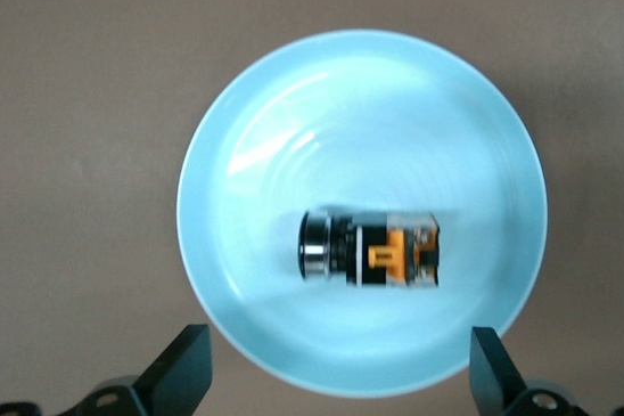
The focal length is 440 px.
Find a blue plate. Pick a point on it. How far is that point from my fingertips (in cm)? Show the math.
Where the fingertips would meet: pixel (340, 350), depth ~ 16.4 cm
Blue plate: pixel (364, 111), depth ~ 22.7 cm
Ahead = object depth - fingertip depth = 22.7 - 16.4 = 6.3 cm
Right of the fingertips ~ 0.9 cm
Down from the fingertips ~ -10.0 cm
Straight-line distance = sqrt(ahead**2 + right**2 + down**2) = sqrt(6.3**2 + 0.9**2 + (-10.0)**2) = 11.9 cm
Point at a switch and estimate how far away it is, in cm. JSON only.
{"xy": [370, 249], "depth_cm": 20.4}
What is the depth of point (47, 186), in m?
0.243
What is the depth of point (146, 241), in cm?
24.5
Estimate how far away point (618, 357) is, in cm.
24.3
